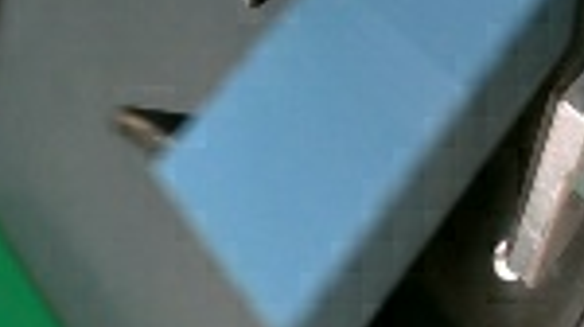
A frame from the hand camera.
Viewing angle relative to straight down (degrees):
38 degrees
